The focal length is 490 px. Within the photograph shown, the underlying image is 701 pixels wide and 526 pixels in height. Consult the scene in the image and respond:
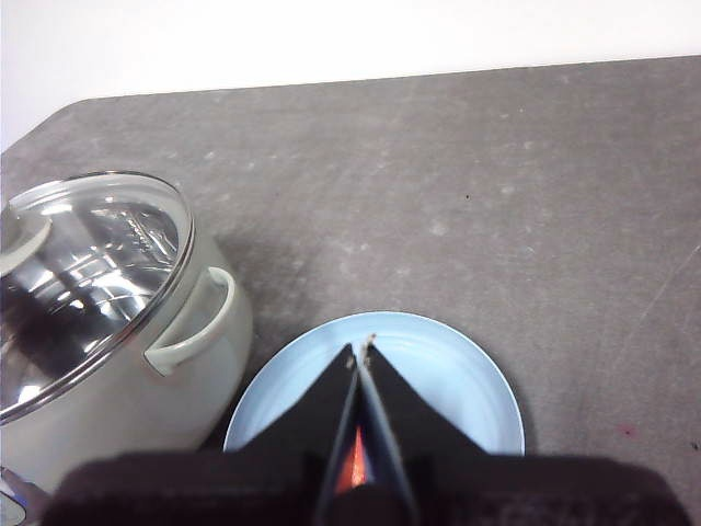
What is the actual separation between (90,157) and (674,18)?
0.83 meters

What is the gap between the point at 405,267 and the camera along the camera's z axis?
1.516 ft

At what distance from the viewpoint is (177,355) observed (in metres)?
0.29

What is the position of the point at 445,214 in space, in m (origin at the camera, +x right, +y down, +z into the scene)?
(0.088, -0.048, 0.505)

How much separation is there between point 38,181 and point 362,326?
619 mm

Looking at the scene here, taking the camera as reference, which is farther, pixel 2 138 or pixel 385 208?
pixel 2 138

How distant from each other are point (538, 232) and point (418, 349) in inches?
6.64

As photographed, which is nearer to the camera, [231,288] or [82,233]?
[231,288]

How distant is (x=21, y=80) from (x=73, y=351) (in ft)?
2.59

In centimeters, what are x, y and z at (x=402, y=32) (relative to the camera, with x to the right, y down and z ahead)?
(6.2, -32.7, 70.8)

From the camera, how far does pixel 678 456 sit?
0.30 m

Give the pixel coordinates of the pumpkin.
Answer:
(352, 469)

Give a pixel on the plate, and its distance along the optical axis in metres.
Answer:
(460,372), 0.365 metres

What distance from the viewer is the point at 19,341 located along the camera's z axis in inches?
15.90

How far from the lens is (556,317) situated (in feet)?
1.28

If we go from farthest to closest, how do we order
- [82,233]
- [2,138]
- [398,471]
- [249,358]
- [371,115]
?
1. [2,138]
2. [371,115]
3. [82,233]
4. [249,358]
5. [398,471]

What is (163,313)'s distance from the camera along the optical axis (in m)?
0.30

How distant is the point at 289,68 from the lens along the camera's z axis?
31.44 inches

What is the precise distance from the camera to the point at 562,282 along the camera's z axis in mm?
413
